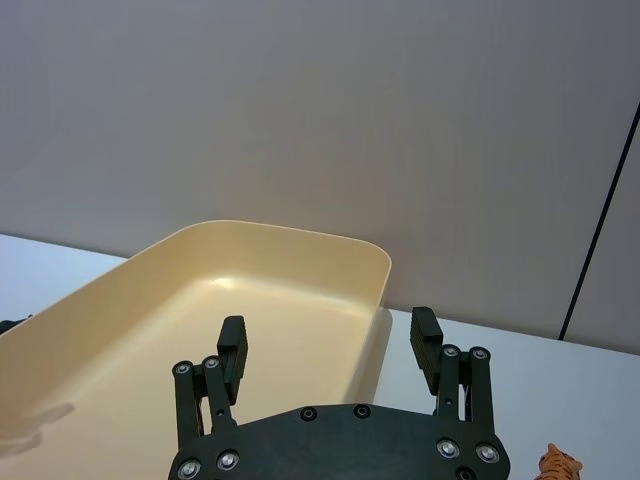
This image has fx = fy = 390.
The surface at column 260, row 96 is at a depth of 40.2 centimetres.
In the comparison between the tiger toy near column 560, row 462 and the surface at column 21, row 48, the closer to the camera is the tiger toy near column 560, row 462.
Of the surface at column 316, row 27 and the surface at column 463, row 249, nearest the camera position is the surface at column 316, row 27.
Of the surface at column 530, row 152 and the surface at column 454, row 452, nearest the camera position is the surface at column 454, row 452.
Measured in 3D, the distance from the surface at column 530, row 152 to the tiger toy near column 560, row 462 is 25.1 centimetres.
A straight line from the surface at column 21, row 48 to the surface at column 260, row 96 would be 29.5 centimetres long.
